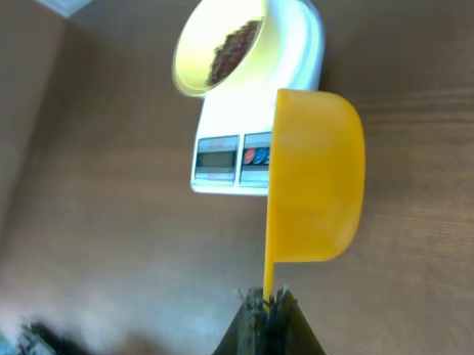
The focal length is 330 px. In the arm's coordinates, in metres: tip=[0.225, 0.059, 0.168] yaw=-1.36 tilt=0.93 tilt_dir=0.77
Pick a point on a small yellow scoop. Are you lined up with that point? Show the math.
Small yellow scoop: at (316, 144)
Where the gripper would land, going straight down: (423, 298)
Error right in the picture ≈ 0.016 m, after correcting for the viewing angle (in raw pixels, the point is left of the landing spot)
Error up in the picture ≈ 0.047 m
Picture right, in the arm's axes = (cos(yaw), sin(yaw)) = (cos(-1.36), sin(-1.36)) = (0.209, -0.978)
Picture up, in the arm's axes = (-sin(yaw), cos(yaw)) = (0.978, 0.209)
Move = error right × picture right + error up × picture up = 0.016 × (0.209, -0.978) + 0.047 × (0.978, 0.209) = (0.049, -0.006) m
Goal = tip + move = (0.225, 0.059) + (0.049, -0.006) = (0.274, 0.053) m
Length of the move = √(0.049² + (-0.006)²) = 0.049 m
Lined up (within 0.02 m)? 0.049 ≥ 0.02, so no
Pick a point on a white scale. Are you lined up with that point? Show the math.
White scale: at (234, 126)
Where the gripper would land, going straight down: (423, 298)
Error right in the picture ≈ -0.165 m
Error up in the picture ≈ 0.175 m
Picture right, in the arm's axes = (cos(yaw), sin(yaw)) = (cos(-1.36), sin(-1.36)) = (0.209, -0.978)
Picture up, in the arm's axes = (-sin(yaw), cos(yaw)) = (0.978, 0.209)
Move = error right × picture right + error up × picture up = -0.165 × (0.209, -0.978) + 0.175 × (0.978, 0.209) = (0.137, 0.198) m
Goal = tip + move = (0.225, 0.059) + (0.137, 0.198) = (0.362, 0.257) m
Length of the move = √(0.137² + 0.198²) = 0.241 m
Lined up (within 0.02 m)? 0.241 ≥ 0.02, so no
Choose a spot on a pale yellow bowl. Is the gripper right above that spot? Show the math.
Pale yellow bowl: at (219, 15)
Where the gripper would land, going straight down: (423, 298)
Error right in the picture ≈ -0.151 m
Error up in the picture ≈ 0.284 m
Picture right, in the arm's axes = (cos(yaw), sin(yaw)) = (cos(-1.36), sin(-1.36)) = (0.209, -0.978)
Picture up, in the arm's axes = (-sin(yaw), cos(yaw)) = (0.978, 0.209)
Move = error right × picture right + error up × picture up = -0.151 × (0.209, -0.978) + 0.284 × (0.978, 0.209) = (0.246, 0.207) m
Goal = tip + move = (0.225, 0.059) + (0.246, 0.207) = (0.471, 0.266) m
Length of the move = √(0.246² + 0.207²) = 0.322 m
Lined up (within 0.02 m)? 0.322 ≥ 0.02, so no
